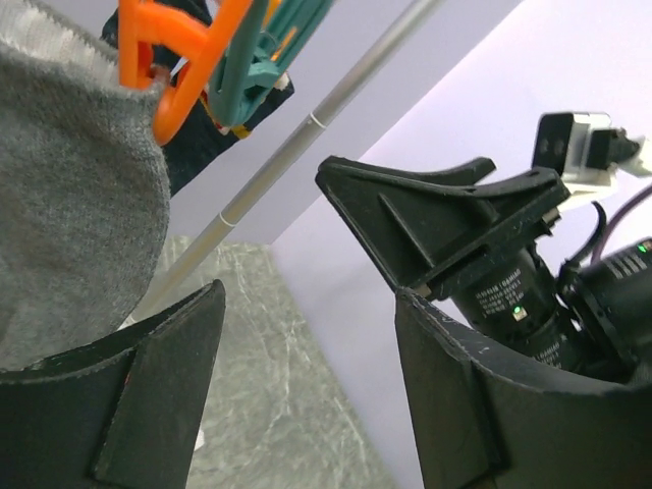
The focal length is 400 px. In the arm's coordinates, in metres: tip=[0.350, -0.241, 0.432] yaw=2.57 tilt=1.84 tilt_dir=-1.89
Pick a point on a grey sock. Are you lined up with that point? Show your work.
Grey sock: at (71, 234)
Going straight down, the gripper lands: below the image
Error right in the image ≈ -0.073 m
Error up in the image ≈ -0.023 m, after correcting for the viewing angle (in raw pixels, the point is above the landing spot)
Image right, in the arm's axes = (cos(yaw), sin(yaw)) = (cos(2.57), sin(2.57)) = (-0.841, 0.541)
Image up, in the arm's axes = (-sin(yaw), cos(yaw)) = (-0.541, -0.841)
Move = error right × image right + error up × image up = -0.073 × (-0.841, 0.541) + (-0.023) × (-0.541, -0.841) = (0.074, -0.020) m
Target = tip + move = (0.350, -0.241) + (0.074, -0.020) = (0.424, -0.261) m
Length of the move = √(0.074² + (-0.020)²) = 0.077 m
Lined up (within 0.02 m)? 0.077 ≥ 0.02, so no
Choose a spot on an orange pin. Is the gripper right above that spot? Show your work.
Orange pin: at (196, 88)
Going straight down, the gripper lands: below the image
Error right in the image ≈ -0.068 m
Error up in the image ≈ -0.027 m, after correcting for the viewing angle (in raw pixels, the point is above the landing spot)
Image right, in the arm's axes = (cos(yaw), sin(yaw)) = (cos(2.57), sin(2.57)) = (-0.841, 0.541)
Image up, in the arm's axes = (-sin(yaw), cos(yaw)) = (-0.541, -0.841)
Move = error right × image right + error up × image up = -0.068 × (-0.841, 0.541) + (-0.027) × (-0.541, -0.841) = (0.072, -0.014) m
Target = tip + move = (0.350, -0.241) + (0.072, -0.014) = (0.422, -0.255) m
Length of the move = √(0.072² + (-0.014)²) = 0.073 m
Lined up (within 0.02 m)? 0.073 ≥ 0.02, so no
